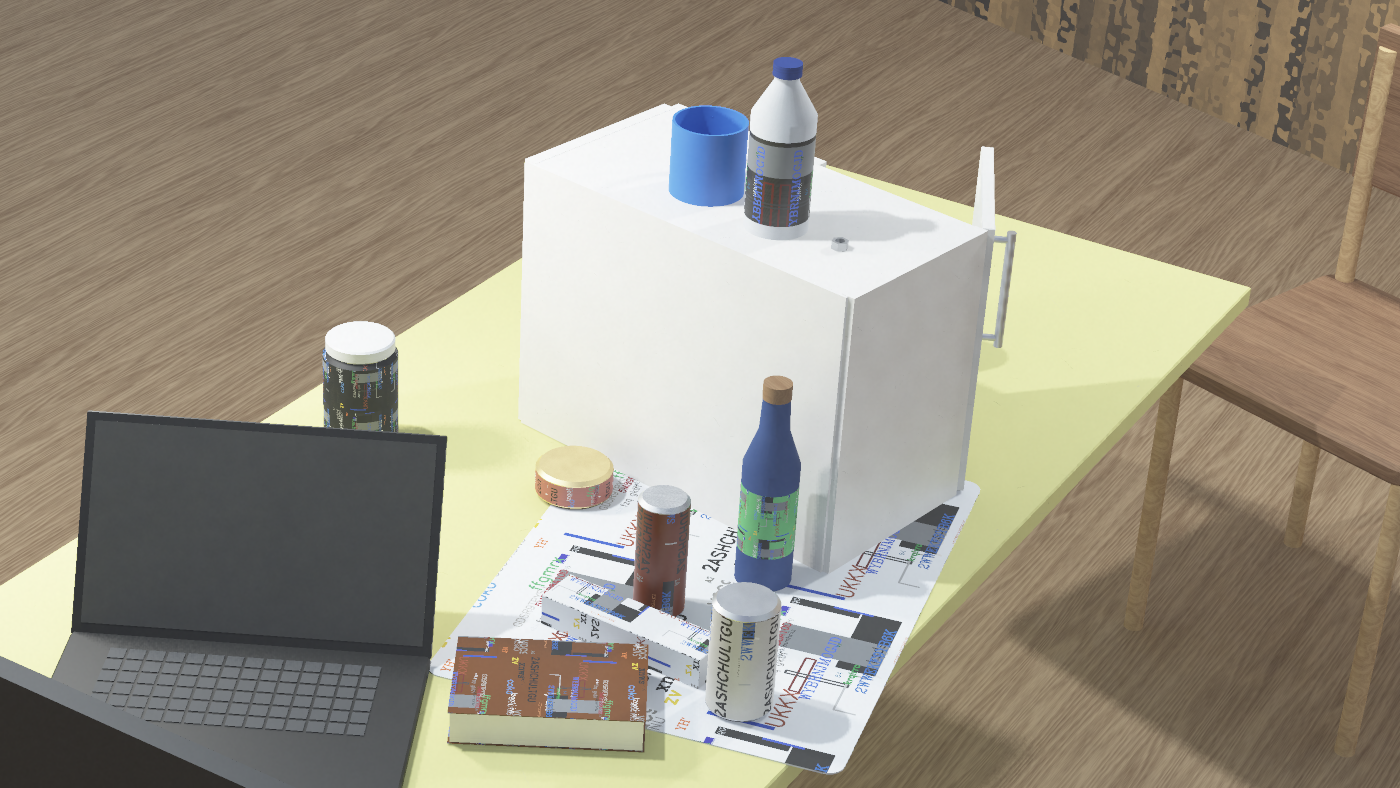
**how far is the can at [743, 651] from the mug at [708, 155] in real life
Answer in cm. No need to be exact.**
Close to 56 centimeters.

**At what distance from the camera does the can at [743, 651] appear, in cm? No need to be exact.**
About 248 centimeters from the camera.

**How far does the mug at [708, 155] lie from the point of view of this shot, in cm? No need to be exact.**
Estimated at 274 centimeters.

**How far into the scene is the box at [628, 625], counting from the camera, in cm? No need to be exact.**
I'd say 259 centimeters.

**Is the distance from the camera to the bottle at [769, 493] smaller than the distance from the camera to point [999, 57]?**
Yep

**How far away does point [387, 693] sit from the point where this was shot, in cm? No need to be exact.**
Estimated at 251 centimeters.

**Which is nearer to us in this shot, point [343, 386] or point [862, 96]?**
That's point [343, 386].

